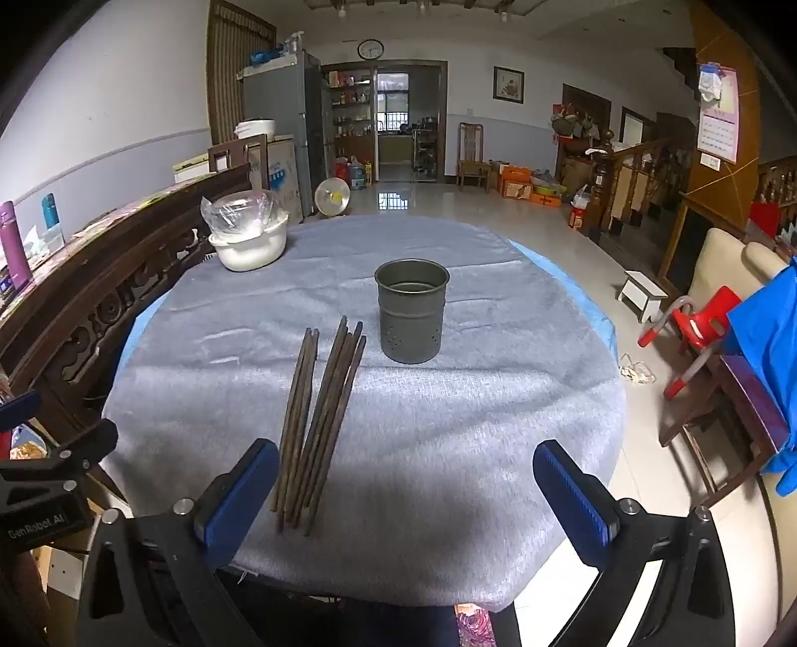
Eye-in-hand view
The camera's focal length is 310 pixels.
I'm trying to figure out if the upright grey metal holder or the white stool is closer to the camera. Which? The upright grey metal holder.
0.2 m wide hole, the upright grey metal holder pass or not Yes.
Guess the length of the upright grey metal holder. 0.128 m.
Estimate the real-world distance between the round table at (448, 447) and the white stool at (642, 293). 1.923 m.
